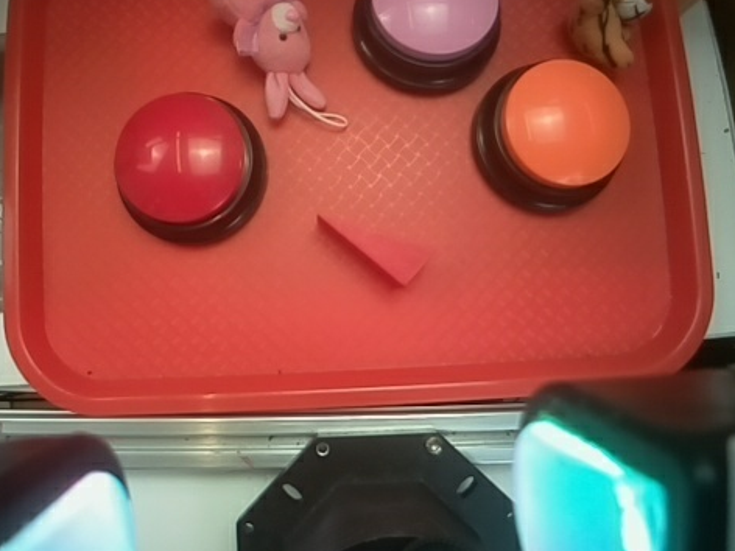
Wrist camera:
please estimate depth for the pink button located at (433, 3)
(Unit: meters) Leave out the unit.
Answer:
0.282
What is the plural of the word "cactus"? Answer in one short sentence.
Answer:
The plural of "cactus" is "cacti" or "cactuses".
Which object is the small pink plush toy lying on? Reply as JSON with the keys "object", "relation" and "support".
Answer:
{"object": "pink plush toy", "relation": "on", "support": "tray"}
what is distance of the surface at (136, 332) to the camera
(Unit: meters) Leave out the unit.
Answer:
0.287
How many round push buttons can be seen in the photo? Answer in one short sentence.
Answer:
There are three round push buttons.
Looking at this photo, what's the depth of the red button located at (184, 161)? (Unit: meters) Leave out the unit.
Answer:
0.266
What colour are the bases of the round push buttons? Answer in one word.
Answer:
Black
